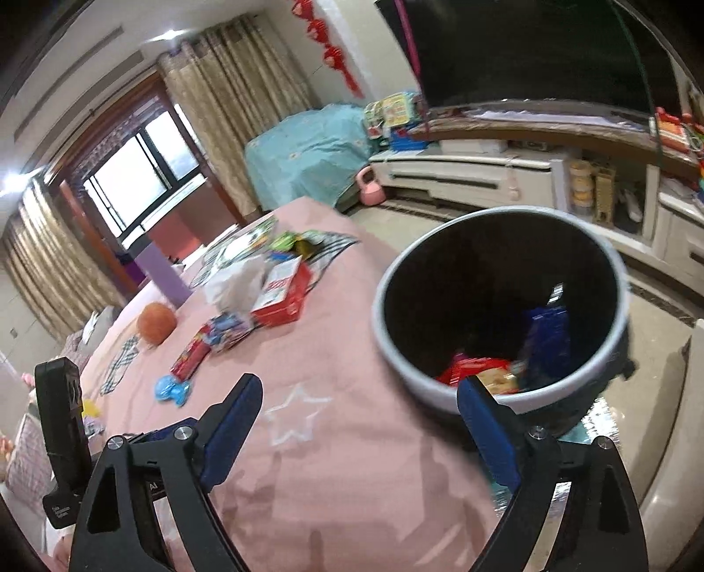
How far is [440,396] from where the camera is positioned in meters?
0.139

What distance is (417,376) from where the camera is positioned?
0.150m

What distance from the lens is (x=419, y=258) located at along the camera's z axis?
0.836 ft

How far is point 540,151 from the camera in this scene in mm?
720

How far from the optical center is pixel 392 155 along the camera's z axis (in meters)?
1.367

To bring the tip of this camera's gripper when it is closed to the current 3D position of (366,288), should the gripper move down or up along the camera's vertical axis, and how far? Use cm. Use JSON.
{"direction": "up", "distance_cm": 5.0}

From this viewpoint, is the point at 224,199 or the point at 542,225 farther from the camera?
the point at 224,199

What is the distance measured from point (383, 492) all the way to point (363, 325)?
13.8 centimetres

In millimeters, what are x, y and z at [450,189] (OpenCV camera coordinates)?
(434, -530, 1142)

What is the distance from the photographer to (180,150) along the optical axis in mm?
2722

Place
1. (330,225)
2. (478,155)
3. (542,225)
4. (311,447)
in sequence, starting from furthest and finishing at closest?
(478,155)
(330,225)
(542,225)
(311,447)

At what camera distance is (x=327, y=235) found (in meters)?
0.404

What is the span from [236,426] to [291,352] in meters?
0.176

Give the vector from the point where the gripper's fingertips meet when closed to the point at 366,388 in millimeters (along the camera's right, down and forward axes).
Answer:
(5, 24, 56)

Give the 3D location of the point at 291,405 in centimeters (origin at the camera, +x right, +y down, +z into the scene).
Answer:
(-5.4, 8.5, 20.9)

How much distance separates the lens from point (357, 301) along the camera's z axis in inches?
10.41

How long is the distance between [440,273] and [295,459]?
0.216m

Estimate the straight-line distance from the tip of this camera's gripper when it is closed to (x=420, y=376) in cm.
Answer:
4.1

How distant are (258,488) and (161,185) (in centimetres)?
416.4

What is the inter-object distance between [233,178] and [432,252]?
2.393 m

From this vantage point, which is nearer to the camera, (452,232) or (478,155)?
(452,232)

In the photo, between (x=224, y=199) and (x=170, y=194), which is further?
(x=170, y=194)

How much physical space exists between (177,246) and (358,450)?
4.084 metres

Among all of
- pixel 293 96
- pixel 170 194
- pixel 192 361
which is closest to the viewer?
pixel 192 361

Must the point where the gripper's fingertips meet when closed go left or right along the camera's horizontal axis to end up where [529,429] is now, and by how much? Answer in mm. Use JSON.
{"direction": "right", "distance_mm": 54}

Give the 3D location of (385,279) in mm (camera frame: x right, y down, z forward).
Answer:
(24, -20, 236)

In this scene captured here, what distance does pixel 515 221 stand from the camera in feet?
0.732
